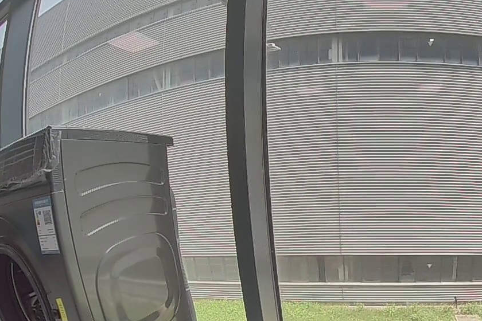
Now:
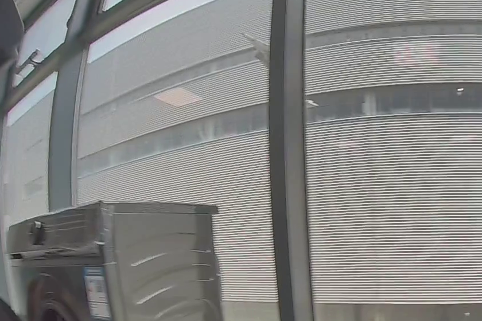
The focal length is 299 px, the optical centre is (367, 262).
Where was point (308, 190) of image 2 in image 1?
[268, 137]
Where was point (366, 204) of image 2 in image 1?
[329, 151]
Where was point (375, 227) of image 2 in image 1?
[338, 174]
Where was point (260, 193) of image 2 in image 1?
[220, 139]
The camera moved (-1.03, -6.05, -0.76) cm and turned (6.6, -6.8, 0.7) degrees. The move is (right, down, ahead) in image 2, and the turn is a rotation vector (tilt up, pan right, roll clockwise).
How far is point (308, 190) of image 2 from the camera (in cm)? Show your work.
In image 1: (268, 137)
Lens distortion: too large to triangulate
Depth by eye ≈ 103.3 cm
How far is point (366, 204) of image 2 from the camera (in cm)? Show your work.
In image 1: (329, 151)
Lens distortion: too large to triangulate
Depth by eye ≈ 100.3 cm
